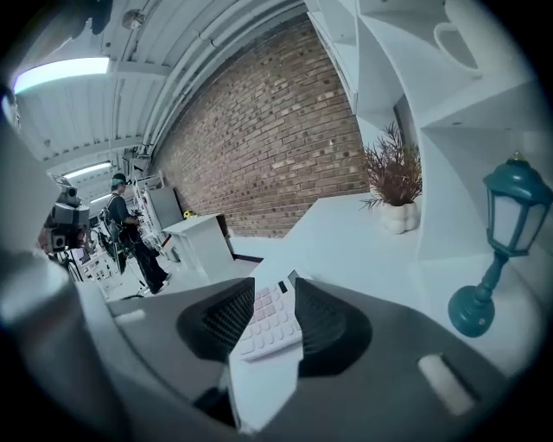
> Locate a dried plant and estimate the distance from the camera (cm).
x=396, y=176, 25 cm
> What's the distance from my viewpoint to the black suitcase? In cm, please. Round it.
No black suitcase in this image.
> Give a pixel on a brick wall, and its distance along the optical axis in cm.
x=260, y=148, 115 cm
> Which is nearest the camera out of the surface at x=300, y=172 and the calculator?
The calculator.
